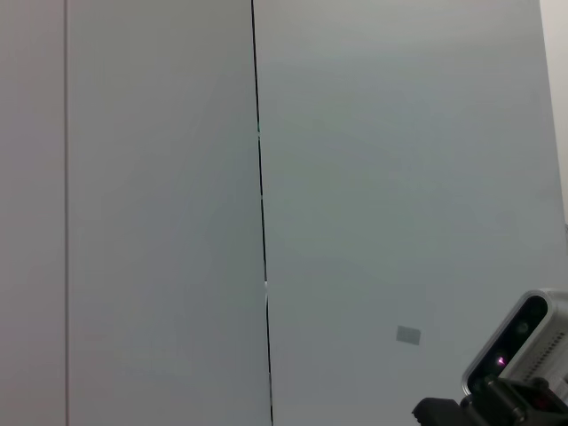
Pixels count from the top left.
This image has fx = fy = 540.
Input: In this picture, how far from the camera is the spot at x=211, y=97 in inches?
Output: 26.9 inches
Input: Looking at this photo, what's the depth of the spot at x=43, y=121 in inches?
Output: 16.6 inches
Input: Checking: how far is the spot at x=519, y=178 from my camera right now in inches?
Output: 27.5 inches
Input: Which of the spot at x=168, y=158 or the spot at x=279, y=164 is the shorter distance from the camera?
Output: the spot at x=168, y=158
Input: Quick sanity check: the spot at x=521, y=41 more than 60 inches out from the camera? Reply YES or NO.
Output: NO
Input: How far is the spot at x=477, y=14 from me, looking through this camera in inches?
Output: 28.6 inches
